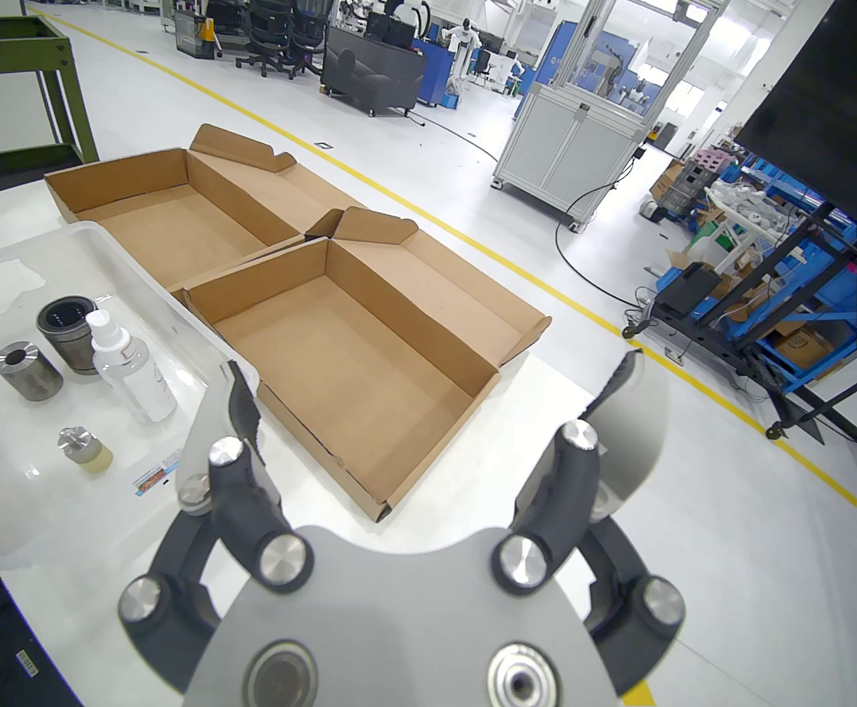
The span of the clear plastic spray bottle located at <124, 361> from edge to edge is 4.2 centimeters.
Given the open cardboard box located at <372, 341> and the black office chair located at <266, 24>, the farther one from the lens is the black office chair.
